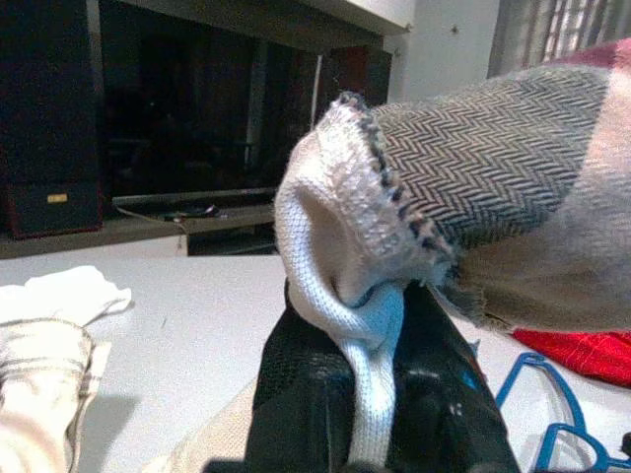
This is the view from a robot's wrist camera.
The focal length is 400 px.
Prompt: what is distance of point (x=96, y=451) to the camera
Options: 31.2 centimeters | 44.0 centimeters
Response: 31.2 centimeters

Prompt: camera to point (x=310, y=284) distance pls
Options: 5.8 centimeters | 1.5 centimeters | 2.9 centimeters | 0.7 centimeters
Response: 5.8 centimeters

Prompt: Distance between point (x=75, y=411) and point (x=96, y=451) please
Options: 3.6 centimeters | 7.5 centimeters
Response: 7.5 centimeters

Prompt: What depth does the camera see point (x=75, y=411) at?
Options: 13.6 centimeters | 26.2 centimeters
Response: 26.2 centimeters

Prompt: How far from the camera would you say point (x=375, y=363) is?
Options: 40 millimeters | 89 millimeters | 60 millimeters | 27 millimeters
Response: 60 millimeters

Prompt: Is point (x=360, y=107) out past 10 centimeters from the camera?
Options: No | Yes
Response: No

